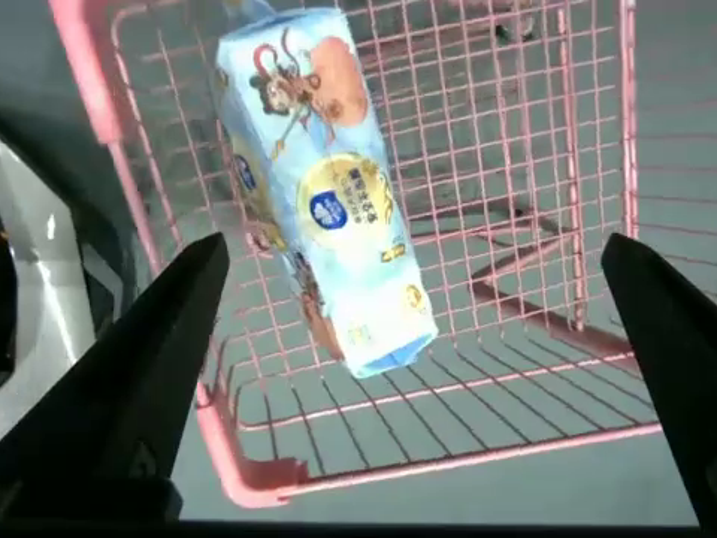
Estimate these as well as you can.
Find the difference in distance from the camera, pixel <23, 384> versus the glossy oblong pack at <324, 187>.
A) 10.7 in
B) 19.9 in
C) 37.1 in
B
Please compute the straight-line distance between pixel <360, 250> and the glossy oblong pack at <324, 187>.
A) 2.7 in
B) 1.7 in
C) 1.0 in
B
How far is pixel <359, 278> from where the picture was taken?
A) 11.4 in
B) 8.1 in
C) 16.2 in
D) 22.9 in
A
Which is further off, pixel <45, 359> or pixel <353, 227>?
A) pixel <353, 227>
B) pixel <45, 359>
B
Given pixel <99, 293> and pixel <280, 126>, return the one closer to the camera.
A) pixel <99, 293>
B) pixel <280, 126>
B
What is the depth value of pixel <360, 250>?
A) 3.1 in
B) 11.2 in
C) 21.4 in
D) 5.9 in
B
